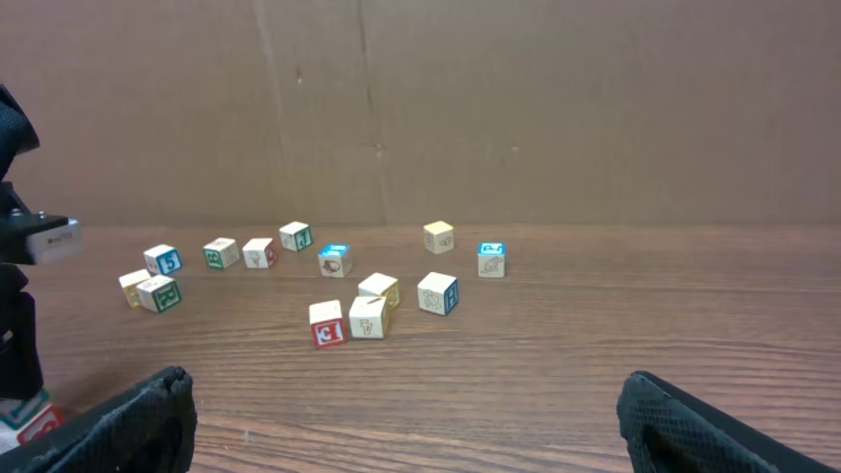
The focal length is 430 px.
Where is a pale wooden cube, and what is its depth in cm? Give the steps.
Location: (369, 317)
Edges: (369, 296), (369, 338)
Size in the image = 338 - 296 = 42 px
True size: about 4.0 cm
Distance = focal length * true size / size in the image = 430 * 4.0 / 42 = 41.0 cm
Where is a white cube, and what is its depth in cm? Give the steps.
Location: (439, 284)
Edges: (438, 273), (438, 313)
Size in the image = 313 - 273 = 40 px
True size: about 4.0 cm
Distance = focal length * true size / size in the image = 430 * 4.0 / 40 = 43.0 cm
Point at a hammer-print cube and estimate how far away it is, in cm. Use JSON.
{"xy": [162, 256], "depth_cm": 53.9}
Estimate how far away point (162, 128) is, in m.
0.65
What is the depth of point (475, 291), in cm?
47.1
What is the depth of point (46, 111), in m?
0.67
